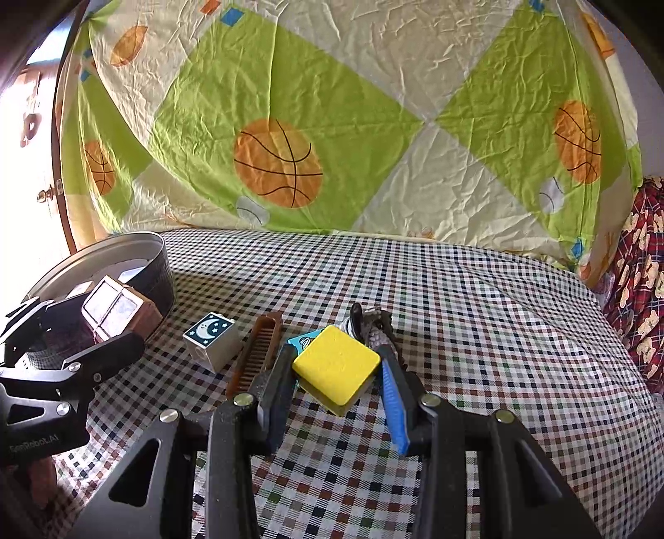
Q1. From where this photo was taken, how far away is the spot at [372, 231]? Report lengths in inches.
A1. ~17 inches

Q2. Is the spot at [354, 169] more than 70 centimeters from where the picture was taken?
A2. no

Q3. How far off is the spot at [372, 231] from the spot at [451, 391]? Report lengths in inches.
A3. ~12 inches

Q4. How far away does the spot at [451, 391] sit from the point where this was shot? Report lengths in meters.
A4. ~0.18 meters

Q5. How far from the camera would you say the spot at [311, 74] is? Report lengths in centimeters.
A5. ~28 centimeters

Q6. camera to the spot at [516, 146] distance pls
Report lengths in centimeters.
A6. ~29 centimeters

